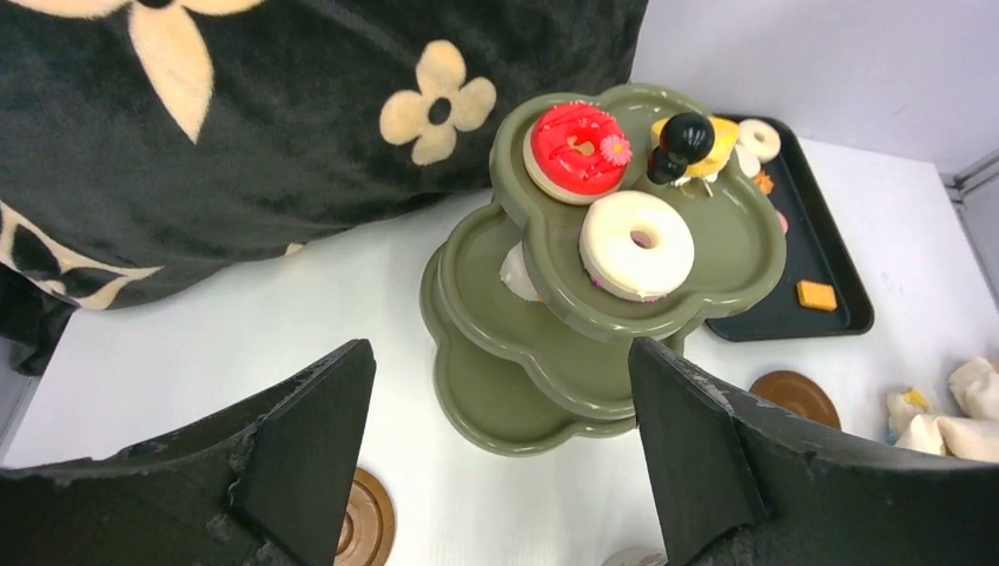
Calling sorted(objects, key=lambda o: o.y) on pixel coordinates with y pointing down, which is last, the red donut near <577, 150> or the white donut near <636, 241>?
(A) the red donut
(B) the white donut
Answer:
(B)
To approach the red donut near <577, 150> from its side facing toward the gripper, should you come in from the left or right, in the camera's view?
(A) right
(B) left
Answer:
(B)
